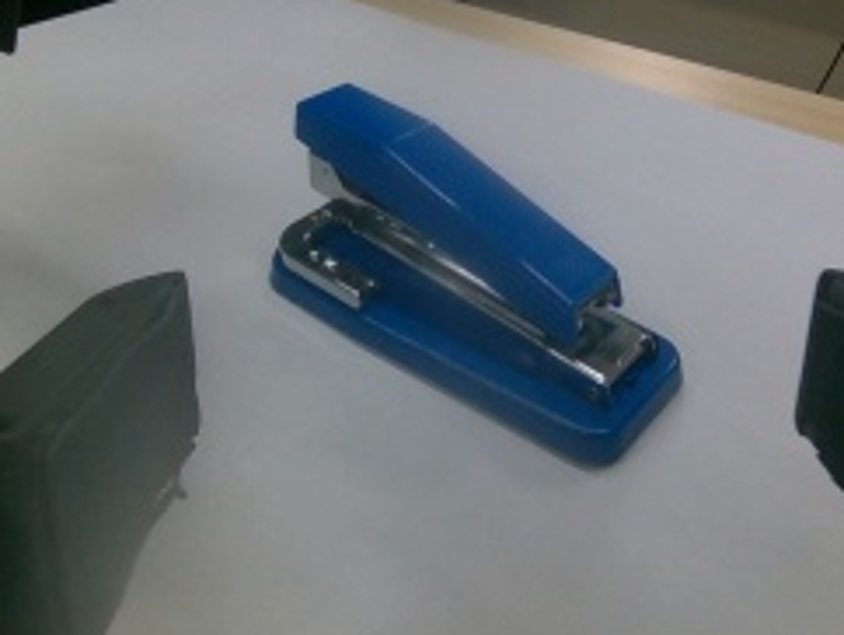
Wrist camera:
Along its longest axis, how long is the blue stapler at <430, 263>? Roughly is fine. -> About 0.13 m.
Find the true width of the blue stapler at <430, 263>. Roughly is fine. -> Close to 0.06 m.
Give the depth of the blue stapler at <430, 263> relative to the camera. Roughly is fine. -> Looks like 0.22 m.
